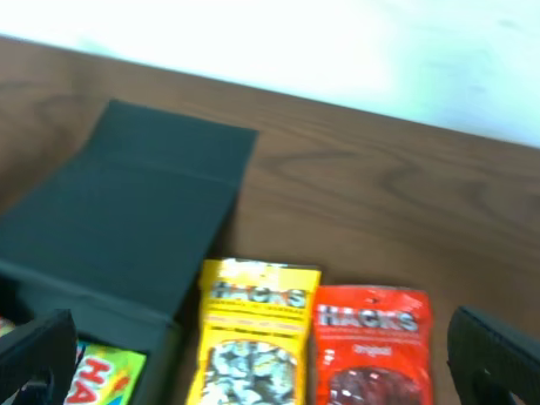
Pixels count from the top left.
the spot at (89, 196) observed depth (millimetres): 388
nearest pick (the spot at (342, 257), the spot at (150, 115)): spot at (342, 257)
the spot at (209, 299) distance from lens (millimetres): 358
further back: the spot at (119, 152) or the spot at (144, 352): spot at (119, 152)
